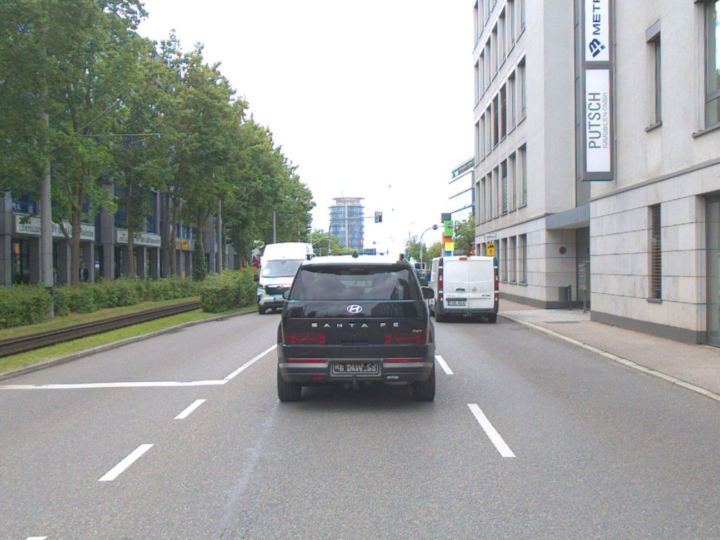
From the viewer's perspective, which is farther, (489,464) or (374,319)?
(374,319)

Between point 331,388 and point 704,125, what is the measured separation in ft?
34.8

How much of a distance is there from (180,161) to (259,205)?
2673 cm

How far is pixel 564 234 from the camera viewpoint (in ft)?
107

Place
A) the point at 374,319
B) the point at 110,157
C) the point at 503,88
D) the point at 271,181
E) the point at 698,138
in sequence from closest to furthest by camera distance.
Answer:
the point at 374,319, the point at 698,138, the point at 110,157, the point at 503,88, the point at 271,181

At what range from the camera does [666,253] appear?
19103 millimetres

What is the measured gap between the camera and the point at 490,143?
49.4 meters

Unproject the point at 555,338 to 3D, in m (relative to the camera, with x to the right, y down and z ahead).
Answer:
(4.51, 1.52, 20.68)

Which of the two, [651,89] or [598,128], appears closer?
[651,89]

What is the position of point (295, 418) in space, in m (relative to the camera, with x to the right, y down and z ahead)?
(-0.69, 1.52, 9.60)

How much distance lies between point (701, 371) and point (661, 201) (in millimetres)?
6981

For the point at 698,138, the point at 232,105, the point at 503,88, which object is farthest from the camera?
the point at 232,105

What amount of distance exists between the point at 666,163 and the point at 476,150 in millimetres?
36098

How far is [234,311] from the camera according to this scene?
36.0 m

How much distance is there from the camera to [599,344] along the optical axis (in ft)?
59.2

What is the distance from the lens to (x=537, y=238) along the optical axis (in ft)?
112

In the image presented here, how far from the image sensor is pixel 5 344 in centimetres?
2250

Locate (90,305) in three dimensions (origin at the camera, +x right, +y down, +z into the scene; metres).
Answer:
(-9.77, 1.25, 32.69)

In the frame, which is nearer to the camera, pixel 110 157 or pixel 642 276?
pixel 642 276

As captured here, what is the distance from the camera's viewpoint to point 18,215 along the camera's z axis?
128 feet

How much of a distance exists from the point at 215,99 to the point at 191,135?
94.3 inches

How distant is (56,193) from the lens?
31422 millimetres

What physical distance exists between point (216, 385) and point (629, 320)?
41.1ft
